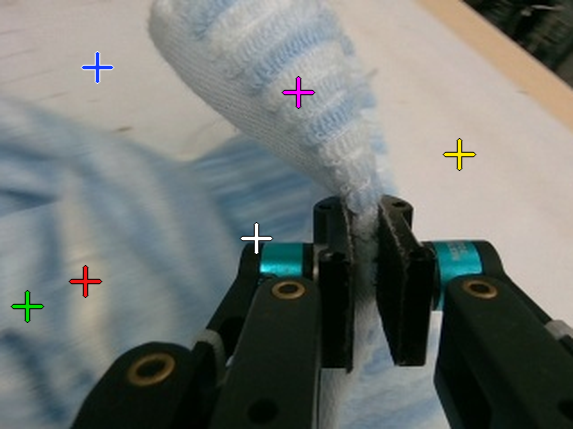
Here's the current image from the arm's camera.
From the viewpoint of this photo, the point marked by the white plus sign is 0.184 m away.
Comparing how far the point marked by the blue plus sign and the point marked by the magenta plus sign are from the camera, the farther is the point marked by the blue plus sign.
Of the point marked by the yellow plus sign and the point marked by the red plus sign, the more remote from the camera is the point marked by the yellow plus sign.
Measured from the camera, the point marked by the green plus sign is 0.160 m away.
